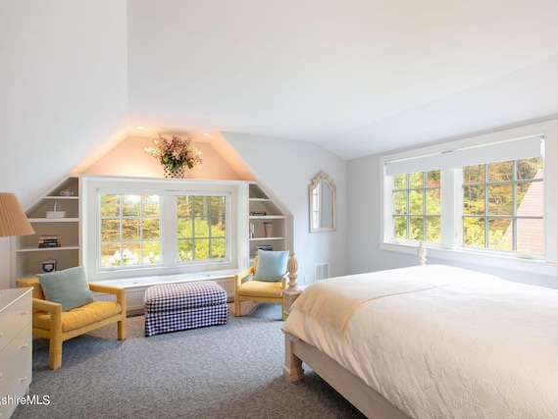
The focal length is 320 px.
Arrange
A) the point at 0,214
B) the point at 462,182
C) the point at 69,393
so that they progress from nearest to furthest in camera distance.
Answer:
the point at 0,214 < the point at 69,393 < the point at 462,182

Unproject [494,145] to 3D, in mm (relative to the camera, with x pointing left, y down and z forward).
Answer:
(-2136, -631, 3103)

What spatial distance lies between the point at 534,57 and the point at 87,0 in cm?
270

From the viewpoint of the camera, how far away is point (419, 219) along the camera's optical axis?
13.4ft

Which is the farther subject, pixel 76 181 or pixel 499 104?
pixel 76 181

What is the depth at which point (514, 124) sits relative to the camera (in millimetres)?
2921

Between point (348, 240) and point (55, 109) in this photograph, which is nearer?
point (55, 109)

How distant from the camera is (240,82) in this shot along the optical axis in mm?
2656

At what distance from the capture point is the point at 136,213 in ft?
14.7

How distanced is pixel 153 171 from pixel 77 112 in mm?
1935

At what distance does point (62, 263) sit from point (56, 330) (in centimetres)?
172

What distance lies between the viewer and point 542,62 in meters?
2.19

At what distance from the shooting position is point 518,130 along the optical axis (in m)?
2.88

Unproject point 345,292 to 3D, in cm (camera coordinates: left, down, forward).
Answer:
(-43, 53, 204)

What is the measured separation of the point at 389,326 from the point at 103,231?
3963 millimetres

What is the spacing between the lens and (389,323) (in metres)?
1.61

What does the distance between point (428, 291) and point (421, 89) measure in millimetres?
1738

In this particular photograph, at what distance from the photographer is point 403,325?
1560 mm

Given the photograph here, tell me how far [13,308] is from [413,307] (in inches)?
91.2

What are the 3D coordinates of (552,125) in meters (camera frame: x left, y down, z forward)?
(-2.30, -0.71, 2.62)

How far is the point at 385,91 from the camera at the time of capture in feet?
9.21

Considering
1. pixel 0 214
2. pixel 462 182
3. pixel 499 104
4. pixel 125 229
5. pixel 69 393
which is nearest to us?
pixel 0 214

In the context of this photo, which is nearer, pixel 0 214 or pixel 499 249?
pixel 0 214
